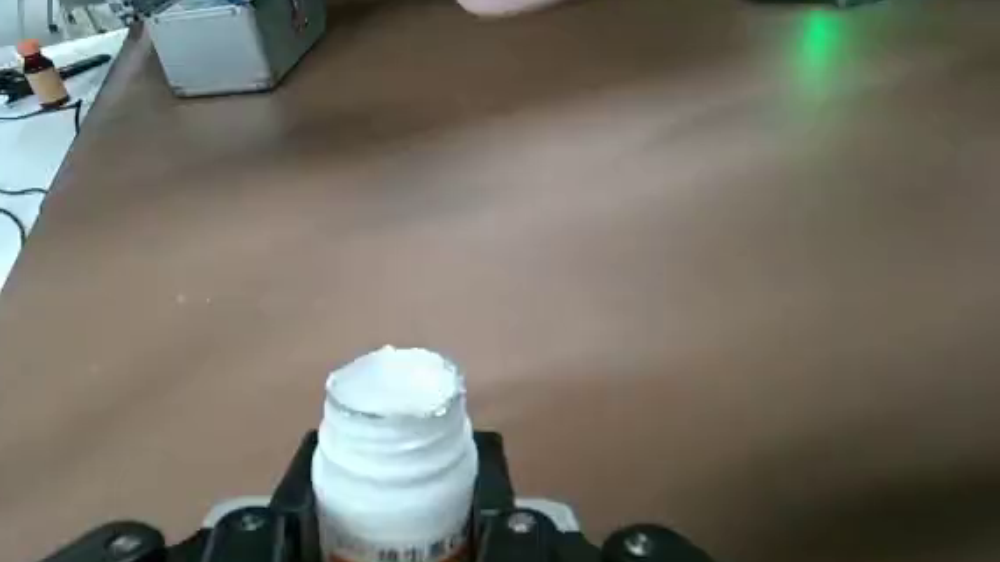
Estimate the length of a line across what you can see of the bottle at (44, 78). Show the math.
Physical size: about 10.8 cm
Edges: (26, 41), (58, 106)
Apparent size = sqrt((58 - 26)^2 + (106 - 41)^2) = 72 px
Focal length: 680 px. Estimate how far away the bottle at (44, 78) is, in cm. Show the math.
Depth = focal length * physical size / apparent size = 680 * 10.8 / 72 = 102.0 cm
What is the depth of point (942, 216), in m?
0.499
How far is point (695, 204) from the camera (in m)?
0.560
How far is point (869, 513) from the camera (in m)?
0.331
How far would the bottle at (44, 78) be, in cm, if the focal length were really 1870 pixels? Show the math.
Depth = focal length * physical size / apparent size = 1870 * 10.8 / 72 = 280.5 cm
